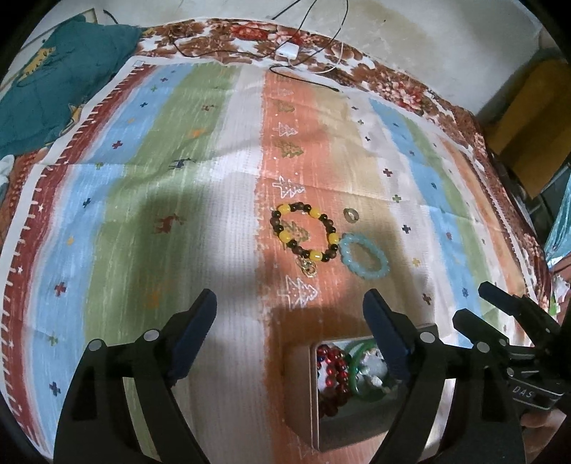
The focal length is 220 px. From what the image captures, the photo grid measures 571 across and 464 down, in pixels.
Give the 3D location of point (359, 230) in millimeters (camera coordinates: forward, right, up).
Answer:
(285, 93, 8)

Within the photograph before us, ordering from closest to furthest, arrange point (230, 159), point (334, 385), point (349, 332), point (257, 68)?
point (334, 385) < point (349, 332) < point (230, 159) < point (257, 68)

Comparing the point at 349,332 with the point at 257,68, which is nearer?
the point at 349,332

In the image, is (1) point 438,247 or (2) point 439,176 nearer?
(1) point 438,247

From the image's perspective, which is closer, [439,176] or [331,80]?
[439,176]

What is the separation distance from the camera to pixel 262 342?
0.184m

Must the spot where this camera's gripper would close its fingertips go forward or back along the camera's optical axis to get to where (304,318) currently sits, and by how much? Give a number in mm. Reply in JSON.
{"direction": "forward", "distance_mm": 77}

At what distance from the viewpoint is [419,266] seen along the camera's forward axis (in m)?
0.285

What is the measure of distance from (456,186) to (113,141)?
0.774 metres

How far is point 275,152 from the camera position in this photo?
29.0 centimetres

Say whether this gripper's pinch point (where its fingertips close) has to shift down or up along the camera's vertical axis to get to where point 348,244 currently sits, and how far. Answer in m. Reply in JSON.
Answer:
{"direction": "up", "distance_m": 0.024}

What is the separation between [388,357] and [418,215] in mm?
330

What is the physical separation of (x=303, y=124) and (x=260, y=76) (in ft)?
0.640

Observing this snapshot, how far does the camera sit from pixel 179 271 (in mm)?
192

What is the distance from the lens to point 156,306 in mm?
169

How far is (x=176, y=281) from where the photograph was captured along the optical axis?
0.611ft

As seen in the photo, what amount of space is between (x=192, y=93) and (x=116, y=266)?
34.5cm

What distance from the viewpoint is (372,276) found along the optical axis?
0.255 meters

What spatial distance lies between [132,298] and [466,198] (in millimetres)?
738

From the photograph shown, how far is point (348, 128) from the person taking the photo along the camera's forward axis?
1.352ft

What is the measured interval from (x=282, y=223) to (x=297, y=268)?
56 millimetres

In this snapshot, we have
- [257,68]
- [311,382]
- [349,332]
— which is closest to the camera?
[311,382]

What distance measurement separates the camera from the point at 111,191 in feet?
0.655

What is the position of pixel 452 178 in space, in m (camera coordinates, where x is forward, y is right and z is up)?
(0.484, 0.465, 0.162)

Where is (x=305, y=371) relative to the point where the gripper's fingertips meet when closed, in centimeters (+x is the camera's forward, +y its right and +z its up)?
(0.5, 1.1, -6.2)

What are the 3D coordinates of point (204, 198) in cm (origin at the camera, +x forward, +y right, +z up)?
(23.8, -9.8, 4.4)

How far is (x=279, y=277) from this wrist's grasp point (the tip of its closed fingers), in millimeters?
93
